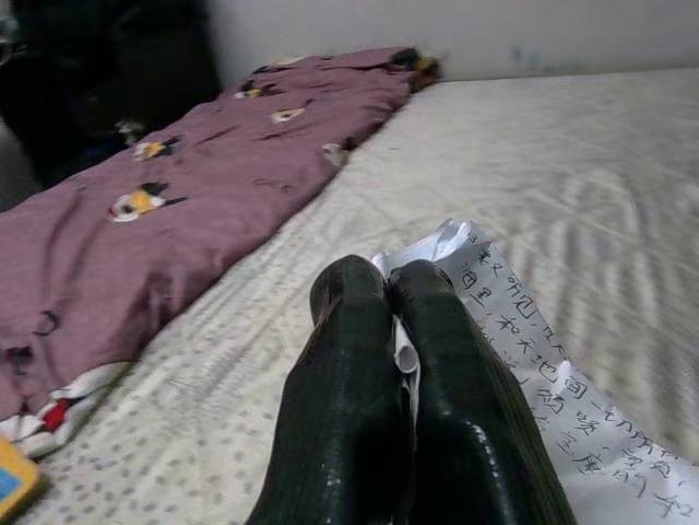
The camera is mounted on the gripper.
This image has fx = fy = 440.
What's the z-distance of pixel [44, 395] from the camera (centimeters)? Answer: around 40.9 centimeters
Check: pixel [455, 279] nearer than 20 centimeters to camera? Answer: yes
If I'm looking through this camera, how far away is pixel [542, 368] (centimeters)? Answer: around 10.8 centimeters
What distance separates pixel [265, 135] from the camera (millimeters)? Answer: around 958 millimeters
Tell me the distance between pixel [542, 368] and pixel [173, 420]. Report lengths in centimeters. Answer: around 35.7 centimeters
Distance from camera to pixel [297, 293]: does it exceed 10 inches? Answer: yes
